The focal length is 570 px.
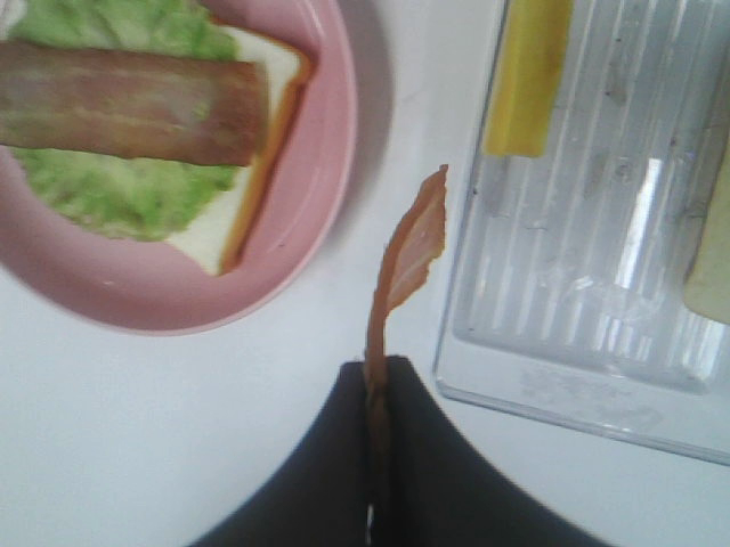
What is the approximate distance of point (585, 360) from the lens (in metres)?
0.264

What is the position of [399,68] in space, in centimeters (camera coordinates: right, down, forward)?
(1.5, -8.0, 24.9)

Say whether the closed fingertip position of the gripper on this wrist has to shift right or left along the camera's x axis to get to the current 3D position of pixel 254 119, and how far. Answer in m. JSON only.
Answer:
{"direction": "left", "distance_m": 0.045}

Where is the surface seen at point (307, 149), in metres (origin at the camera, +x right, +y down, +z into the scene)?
(-0.027, -0.047, 0.259)

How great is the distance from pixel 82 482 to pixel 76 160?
192 mm

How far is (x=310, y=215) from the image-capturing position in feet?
0.851

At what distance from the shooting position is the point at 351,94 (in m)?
0.222

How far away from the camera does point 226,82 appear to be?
0.752ft

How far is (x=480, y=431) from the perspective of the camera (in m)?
0.281

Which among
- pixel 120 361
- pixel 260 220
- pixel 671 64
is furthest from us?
pixel 120 361

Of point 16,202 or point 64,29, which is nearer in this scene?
point 64,29

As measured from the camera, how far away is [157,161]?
24.8 cm

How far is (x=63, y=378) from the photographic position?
316 mm

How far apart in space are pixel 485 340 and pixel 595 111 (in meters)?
0.112

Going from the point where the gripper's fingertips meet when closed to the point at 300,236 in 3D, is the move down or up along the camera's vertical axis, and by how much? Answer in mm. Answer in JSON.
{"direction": "up", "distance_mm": 39}

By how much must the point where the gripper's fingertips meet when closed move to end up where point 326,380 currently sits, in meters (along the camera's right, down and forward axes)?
(-0.020, 0.034, 0.169)

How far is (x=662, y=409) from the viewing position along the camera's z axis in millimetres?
263

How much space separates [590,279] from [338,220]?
0.117m

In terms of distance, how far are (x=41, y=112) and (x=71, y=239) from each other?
0.220 ft

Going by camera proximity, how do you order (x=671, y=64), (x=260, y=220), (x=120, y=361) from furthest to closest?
(x=120, y=361) > (x=260, y=220) > (x=671, y=64)

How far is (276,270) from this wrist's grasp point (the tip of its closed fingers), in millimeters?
151

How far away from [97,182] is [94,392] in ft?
0.414

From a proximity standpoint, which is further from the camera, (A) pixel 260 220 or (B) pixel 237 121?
(A) pixel 260 220

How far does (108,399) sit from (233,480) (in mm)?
81

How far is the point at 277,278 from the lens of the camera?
255mm

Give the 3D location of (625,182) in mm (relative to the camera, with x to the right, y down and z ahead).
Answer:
(110, -30, 244)

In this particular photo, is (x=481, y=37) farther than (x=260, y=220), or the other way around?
(x=260, y=220)
